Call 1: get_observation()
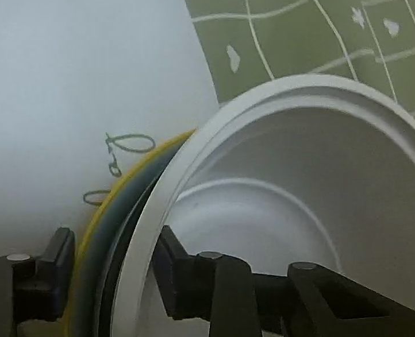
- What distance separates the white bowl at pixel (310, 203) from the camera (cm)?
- 20.3 cm.
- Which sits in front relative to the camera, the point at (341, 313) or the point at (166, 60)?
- The point at (341, 313).
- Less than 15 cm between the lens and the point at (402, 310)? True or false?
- True.
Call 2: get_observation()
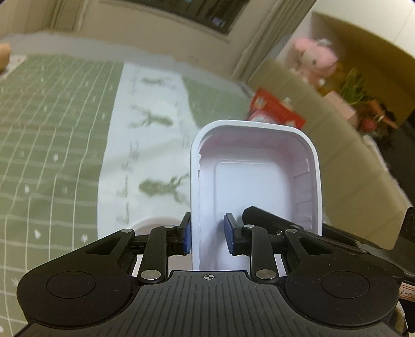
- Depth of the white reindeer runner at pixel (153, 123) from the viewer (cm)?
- 59.3 cm.
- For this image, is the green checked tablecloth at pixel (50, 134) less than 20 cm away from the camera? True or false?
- False.
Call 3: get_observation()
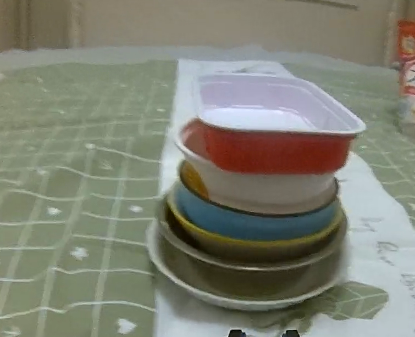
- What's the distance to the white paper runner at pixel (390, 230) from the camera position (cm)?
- 44.3 cm.
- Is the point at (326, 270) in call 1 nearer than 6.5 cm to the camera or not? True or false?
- False.
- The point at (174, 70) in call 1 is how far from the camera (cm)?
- 21.8 cm.
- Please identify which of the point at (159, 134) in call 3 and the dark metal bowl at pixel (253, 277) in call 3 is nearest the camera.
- The dark metal bowl at pixel (253, 277) in call 3.
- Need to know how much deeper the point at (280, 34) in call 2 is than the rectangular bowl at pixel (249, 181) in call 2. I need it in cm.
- 142.2 cm.
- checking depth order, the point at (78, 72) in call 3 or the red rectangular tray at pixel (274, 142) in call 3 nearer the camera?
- The red rectangular tray at pixel (274, 142) in call 3.
